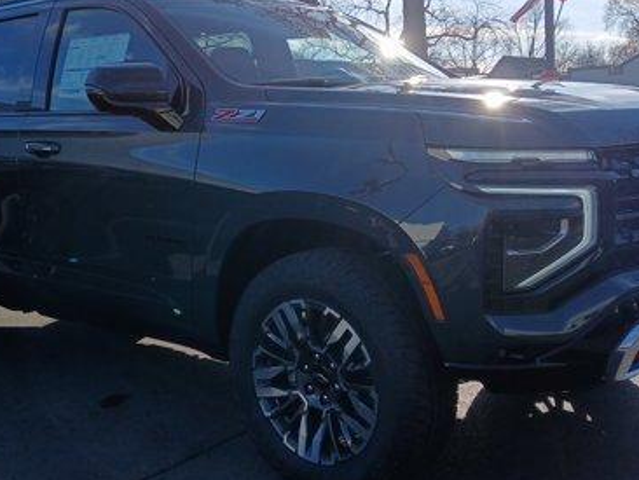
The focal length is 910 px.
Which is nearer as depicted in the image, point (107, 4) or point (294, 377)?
point (294, 377)

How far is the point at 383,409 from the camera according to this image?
3.06 meters

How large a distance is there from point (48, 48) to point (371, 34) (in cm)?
167

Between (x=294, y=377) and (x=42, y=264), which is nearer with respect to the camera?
(x=294, y=377)

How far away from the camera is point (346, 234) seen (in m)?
3.22

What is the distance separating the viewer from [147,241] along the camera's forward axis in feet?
12.2

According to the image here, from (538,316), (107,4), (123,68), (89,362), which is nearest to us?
(538,316)

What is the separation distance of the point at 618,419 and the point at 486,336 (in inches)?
58.6

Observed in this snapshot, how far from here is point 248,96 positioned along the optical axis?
3.50m

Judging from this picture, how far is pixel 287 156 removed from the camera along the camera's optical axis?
324cm

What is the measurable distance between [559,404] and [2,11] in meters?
3.41

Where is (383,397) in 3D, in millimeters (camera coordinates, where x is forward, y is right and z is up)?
(3058, 209, -517)

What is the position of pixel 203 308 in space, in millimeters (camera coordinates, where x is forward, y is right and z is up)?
(3571, -456, -265)

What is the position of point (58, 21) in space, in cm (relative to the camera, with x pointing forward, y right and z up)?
(428, -126, 105)

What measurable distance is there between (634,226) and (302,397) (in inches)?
51.1

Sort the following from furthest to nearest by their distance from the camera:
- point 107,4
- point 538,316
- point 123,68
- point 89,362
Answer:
point 89,362, point 107,4, point 123,68, point 538,316

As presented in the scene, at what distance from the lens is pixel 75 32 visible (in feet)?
13.8

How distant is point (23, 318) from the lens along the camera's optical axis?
6335mm

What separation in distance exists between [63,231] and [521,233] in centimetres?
217

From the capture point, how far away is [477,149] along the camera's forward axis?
2.89m

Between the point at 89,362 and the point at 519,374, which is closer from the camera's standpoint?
the point at 519,374

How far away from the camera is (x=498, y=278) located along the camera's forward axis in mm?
2845

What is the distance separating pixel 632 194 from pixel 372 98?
934 mm
